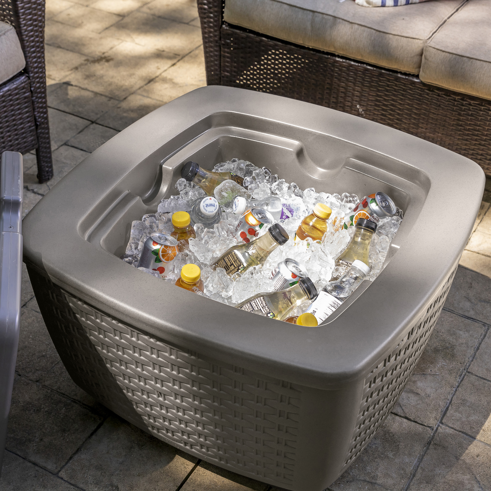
Query: How far from the camera would you say the soda can near (371, 209) is?
[1] 2.9 m
[2] 1.8 m
[3] 1.1 m
Result: 2
Query: Depth to the silver aluminum can near (159, 254), please.
[1] 2.8 m
[2] 1.7 m
Result: 2
Query: How much distance lies between the iced tea bottle near (281, 299) and the soda can near (371, 209), point to point?
[1] 0.3 m
[2] 0.1 m
[3] 0.6 m
Result: 1
Query: Report the point-to-point distance between the hint water bottle near (338, 291) and the silver aluminum can near (159, 254). Roughly is fine.
Result: 0.4 m
Query: How far does the hint water bottle near (338, 291) lie from the point of view of this shot?
[1] 1.7 m
[2] 2.8 m
Result: 1
Query: Checking: how far is pixel (301, 146) from pixel (9, 219)?
[1] 2.6 m
[2] 1.3 m
[3] 0.7 m
Result: 3
Query: Is pixel (415, 42) in front of the iced tea bottle near (281, 299), as seen from the camera?
[1] Yes
[2] No
Result: 2
Query: Which is further into the scene, pixel (285, 122) or pixel (9, 219)?
[1] pixel (9, 219)
[2] pixel (285, 122)
Result: 2
